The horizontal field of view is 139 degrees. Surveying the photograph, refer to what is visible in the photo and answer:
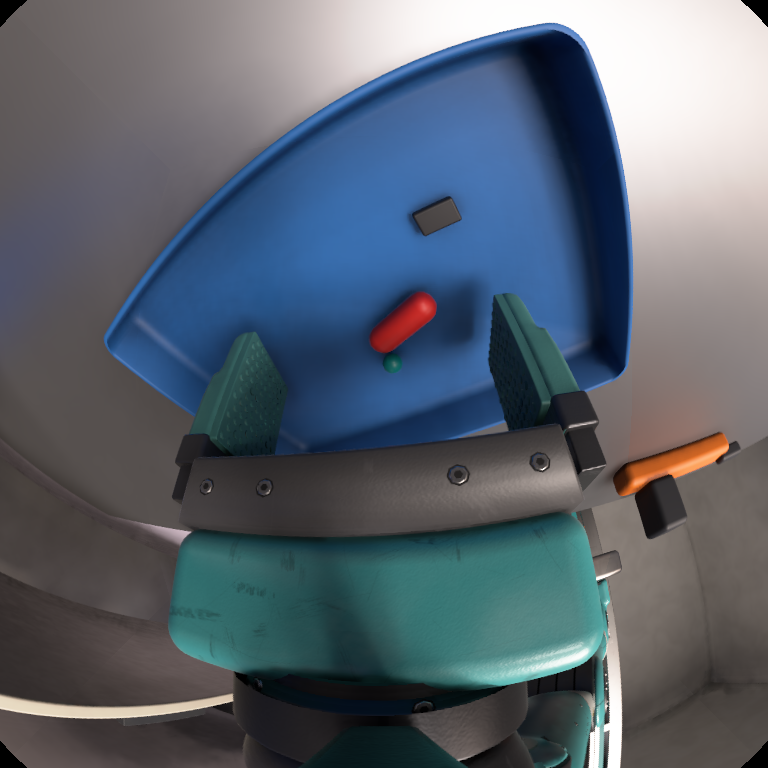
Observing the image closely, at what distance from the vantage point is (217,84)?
0.204ft

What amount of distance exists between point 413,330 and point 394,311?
1.1 cm

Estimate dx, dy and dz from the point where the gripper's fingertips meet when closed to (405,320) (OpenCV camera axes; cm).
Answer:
(1.2, -1.0, -0.3)

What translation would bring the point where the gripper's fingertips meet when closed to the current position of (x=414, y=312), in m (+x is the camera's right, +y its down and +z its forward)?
(0.015, -0.013, -0.006)

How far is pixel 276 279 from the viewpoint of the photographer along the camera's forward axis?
0.124 metres

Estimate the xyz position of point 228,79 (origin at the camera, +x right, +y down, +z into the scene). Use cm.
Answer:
(-5.3, -10.3, 6.2)

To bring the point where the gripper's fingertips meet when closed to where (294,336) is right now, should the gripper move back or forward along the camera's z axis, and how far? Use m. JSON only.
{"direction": "forward", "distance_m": 0.019}

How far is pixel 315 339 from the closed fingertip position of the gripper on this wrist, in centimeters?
3.7

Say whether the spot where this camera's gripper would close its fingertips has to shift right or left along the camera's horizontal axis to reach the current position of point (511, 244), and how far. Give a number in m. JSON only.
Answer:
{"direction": "right", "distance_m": 0.055}

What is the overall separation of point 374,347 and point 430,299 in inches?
1.29

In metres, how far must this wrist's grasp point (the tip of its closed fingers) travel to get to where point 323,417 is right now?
0.087

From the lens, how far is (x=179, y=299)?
12.7 cm

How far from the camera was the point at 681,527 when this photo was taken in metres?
2.753

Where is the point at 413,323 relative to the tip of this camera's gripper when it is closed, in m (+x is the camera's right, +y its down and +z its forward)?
(0.015, -0.009, -0.003)

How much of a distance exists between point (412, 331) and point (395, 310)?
0.011 m

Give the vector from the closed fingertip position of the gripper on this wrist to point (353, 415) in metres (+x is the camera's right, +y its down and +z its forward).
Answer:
(-0.017, 0.036, 0.069)

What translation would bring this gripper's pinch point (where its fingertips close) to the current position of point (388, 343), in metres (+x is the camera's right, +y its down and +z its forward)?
(0.005, -0.002, 0.005)

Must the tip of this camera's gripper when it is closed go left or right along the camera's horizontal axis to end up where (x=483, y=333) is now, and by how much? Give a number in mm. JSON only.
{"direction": "right", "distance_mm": 52}

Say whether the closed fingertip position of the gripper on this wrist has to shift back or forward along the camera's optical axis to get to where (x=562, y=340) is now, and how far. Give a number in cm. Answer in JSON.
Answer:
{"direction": "forward", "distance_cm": 2.2}

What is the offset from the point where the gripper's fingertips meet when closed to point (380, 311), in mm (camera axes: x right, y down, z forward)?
(1, -17, 9)
